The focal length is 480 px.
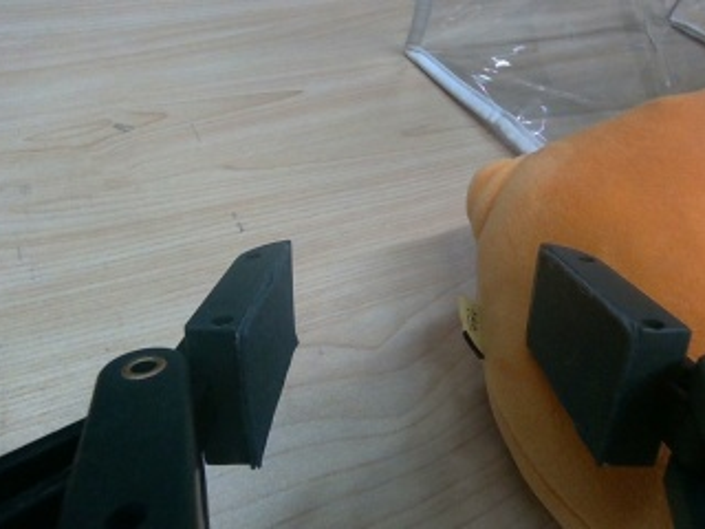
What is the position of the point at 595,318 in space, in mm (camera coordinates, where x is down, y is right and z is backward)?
(9, 39, -76)

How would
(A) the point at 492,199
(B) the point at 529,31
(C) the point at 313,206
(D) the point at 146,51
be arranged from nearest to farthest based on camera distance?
(A) the point at 492,199, (C) the point at 313,206, (D) the point at 146,51, (B) the point at 529,31

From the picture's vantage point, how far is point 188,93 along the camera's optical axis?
0.255 m

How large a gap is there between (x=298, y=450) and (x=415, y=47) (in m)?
0.255

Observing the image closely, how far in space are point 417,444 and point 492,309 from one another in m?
0.056

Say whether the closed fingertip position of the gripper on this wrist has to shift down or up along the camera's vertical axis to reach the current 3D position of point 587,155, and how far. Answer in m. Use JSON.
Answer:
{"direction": "up", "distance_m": 0.035}

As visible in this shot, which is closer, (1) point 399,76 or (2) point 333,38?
(1) point 399,76

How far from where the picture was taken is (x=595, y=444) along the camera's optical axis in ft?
0.248

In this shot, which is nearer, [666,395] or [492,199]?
[666,395]

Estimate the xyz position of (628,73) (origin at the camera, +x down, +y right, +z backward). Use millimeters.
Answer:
(-127, 185, -310)

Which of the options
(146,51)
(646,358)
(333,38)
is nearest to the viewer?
(646,358)

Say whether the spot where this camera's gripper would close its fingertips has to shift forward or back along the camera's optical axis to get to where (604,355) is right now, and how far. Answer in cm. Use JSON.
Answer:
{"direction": "back", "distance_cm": 4.0}

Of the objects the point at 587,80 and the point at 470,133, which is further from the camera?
the point at 587,80

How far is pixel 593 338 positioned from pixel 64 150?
0.750 feet

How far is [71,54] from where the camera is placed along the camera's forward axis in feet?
0.893

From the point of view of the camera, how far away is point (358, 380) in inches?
6.17

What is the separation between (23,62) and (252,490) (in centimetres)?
26.0

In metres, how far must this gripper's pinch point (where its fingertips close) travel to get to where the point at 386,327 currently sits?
0.060

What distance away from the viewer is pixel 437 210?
211mm

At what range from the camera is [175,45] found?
287mm

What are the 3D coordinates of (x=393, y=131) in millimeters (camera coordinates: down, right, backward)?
(-69, 21, -247)

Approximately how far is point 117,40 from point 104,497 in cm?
30.6

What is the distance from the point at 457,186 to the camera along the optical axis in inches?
8.77

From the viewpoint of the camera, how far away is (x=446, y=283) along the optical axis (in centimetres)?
18.6

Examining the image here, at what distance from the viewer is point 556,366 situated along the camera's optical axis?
88 mm

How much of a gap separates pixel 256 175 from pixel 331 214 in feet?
0.135

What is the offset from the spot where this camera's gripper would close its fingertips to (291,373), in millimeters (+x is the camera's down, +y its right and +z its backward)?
(28, -33, -44)
